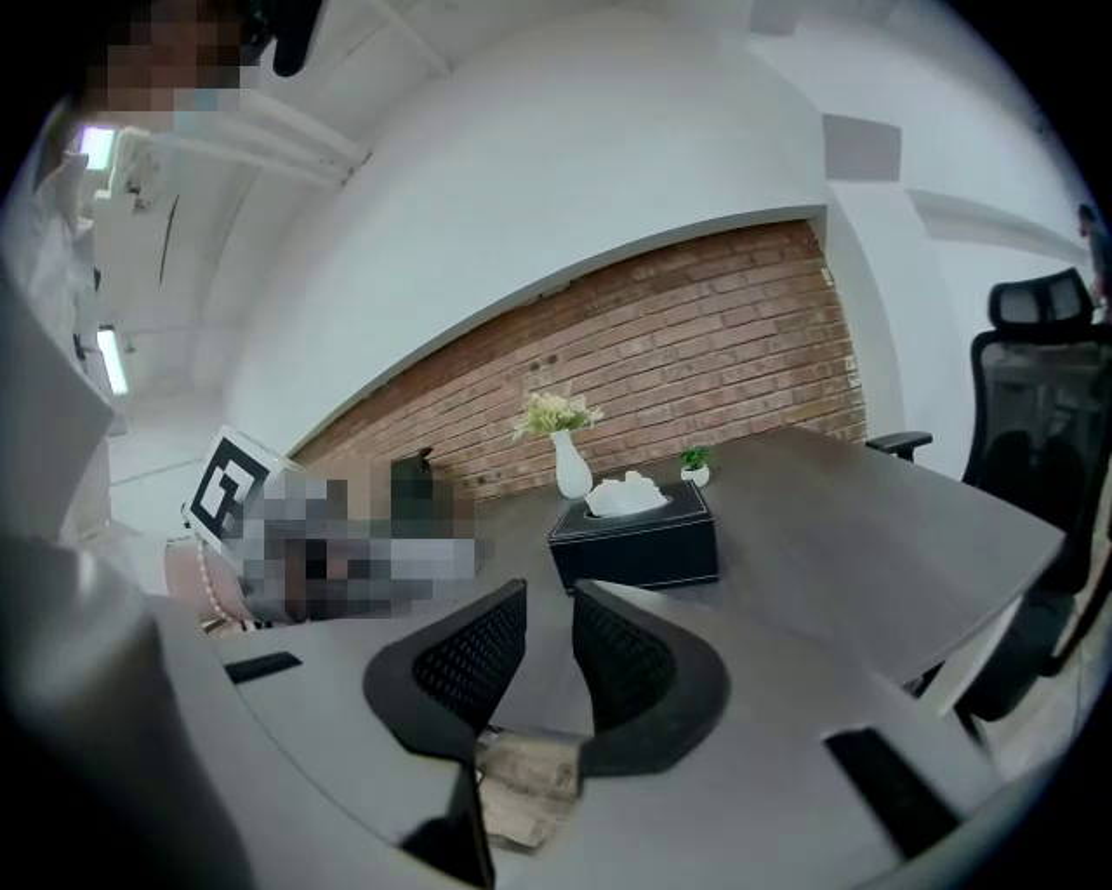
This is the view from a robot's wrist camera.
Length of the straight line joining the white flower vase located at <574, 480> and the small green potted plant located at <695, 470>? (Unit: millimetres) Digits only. 335
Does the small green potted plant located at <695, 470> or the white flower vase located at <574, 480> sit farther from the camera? white flower vase
